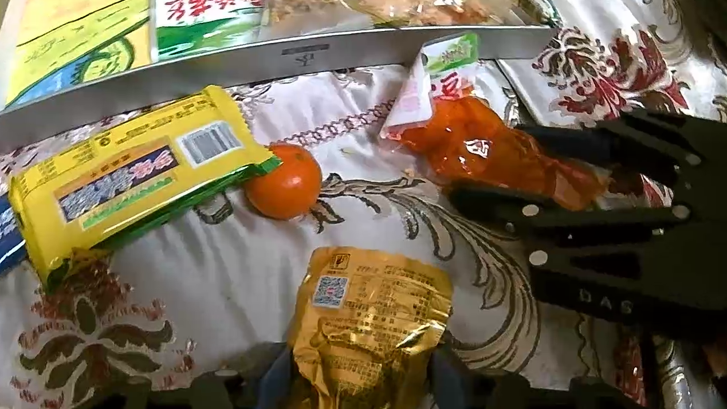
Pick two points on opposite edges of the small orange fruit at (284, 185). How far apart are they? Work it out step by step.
Physical span ≈ 3.3 cm
Edge pixels: (264, 215), (308, 152)
Apparent span = √((308 - 264)² + (215 - 152)²) = 77 px
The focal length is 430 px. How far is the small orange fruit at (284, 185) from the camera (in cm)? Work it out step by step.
Distance from the camera = focal length × physical span / apparent span = 430 × 3.3 / 77 = 18.4 cm
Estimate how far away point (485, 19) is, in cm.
21.5
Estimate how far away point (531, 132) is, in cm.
19.9
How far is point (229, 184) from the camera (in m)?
0.167
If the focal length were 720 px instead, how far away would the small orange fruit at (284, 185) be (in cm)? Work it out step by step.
Distance from the camera = focal length × physical span / apparent span = 720 × 3.3 / 77 = 30.9 cm
